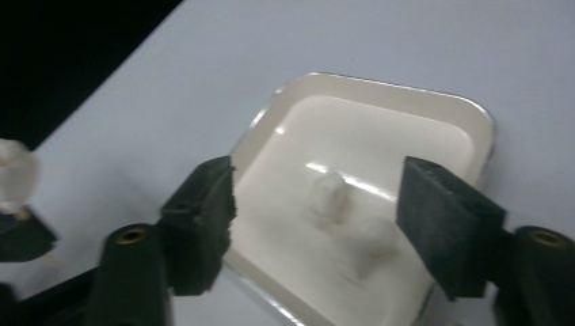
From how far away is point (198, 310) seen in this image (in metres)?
0.182

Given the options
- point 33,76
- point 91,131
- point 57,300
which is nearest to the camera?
point 57,300

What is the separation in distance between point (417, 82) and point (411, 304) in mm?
147

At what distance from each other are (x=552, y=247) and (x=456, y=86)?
0.159 m

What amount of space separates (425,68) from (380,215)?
11.7cm

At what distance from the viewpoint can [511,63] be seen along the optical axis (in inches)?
7.35

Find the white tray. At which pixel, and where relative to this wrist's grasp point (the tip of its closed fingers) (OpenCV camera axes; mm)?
(379, 83), offset (53, -62, 83)

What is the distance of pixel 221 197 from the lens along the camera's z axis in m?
0.086

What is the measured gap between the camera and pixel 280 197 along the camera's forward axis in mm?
201

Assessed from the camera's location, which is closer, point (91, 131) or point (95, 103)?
point (91, 131)

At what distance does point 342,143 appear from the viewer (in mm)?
203

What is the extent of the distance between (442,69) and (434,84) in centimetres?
1.4

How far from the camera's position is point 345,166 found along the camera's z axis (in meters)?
0.193

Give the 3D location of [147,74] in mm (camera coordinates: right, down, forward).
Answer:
(-182, -117, 382)

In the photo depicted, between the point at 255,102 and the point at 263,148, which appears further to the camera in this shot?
the point at 255,102

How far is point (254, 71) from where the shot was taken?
11.48 inches

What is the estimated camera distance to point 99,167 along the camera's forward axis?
1.012ft

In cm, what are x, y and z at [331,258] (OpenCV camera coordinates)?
(2.6, 5.3, 16.6)
